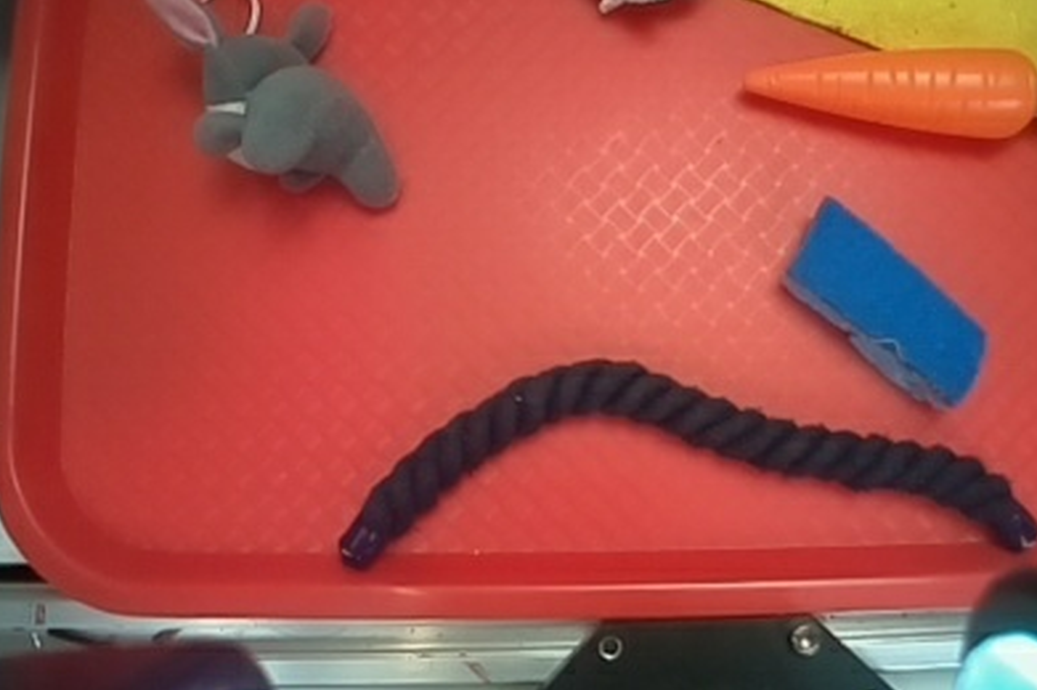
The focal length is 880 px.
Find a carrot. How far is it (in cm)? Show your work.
Position in the image: (956, 94)
Endpoints: (942, 51), (942, 131)
Size in pixels = 131 - 51 = 80 px
Actual size ≈ 2.6 cm
Depth = focal length × actual size / size in pixels = 880 × 2.6 / 80 = 28.6 cm
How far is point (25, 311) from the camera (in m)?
0.28
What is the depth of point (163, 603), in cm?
26.8
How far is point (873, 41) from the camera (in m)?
0.30
